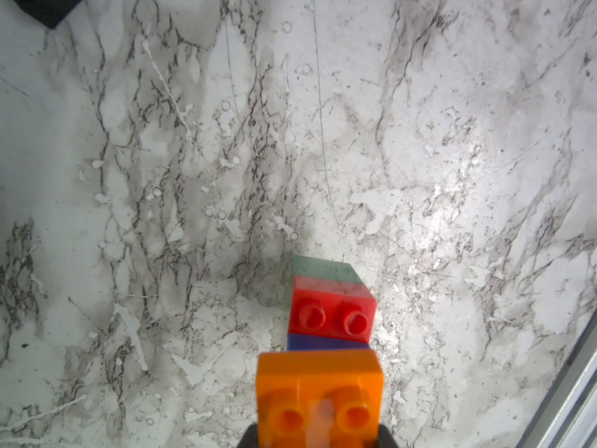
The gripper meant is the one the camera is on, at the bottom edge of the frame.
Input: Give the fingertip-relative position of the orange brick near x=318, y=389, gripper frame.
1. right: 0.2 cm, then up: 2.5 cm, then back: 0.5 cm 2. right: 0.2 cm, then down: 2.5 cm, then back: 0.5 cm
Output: 1
